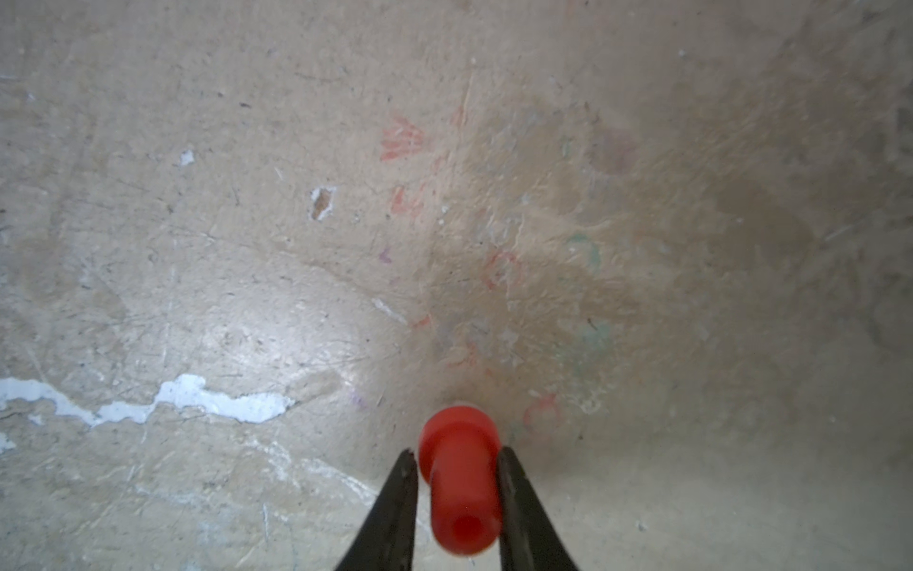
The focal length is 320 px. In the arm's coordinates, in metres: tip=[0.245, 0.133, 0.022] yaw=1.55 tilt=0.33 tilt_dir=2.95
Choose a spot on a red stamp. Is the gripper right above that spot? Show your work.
Red stamp: at (459, 474)
Going straight down, the gripper lands at: (456, 467)
Offset right in the image ≈ 0.000 m
Offset up in the image ≈ 0.007 m (measured in the arm's xy plane; from this camera angle, the point appears below the landing spot)
Image right, in the arm's axes = (cos(yaw), sin(yaw)) = (cos(1.55), sin(1.55)) = (0.021, 1.000)
Image up, in the arm's axes = (-sin(yaw), cos(yaw)) = (-1.000, 0.021)
Move = offset right × image right + offset up × image up = 0.000 × (0.021, 1.000) + 0.007 × (-1.000, 0.021) = (-0.007, 0.000) m
New position = tip + move = (0.245, 0.133) + (-0.007, 0.000) = (0.238, 0.133) m
Length of the move = √((-0.007)² + 0.000²) = 0.007 m
Lined up (within 0.02 m)? 0.007 < 0.02, so yes
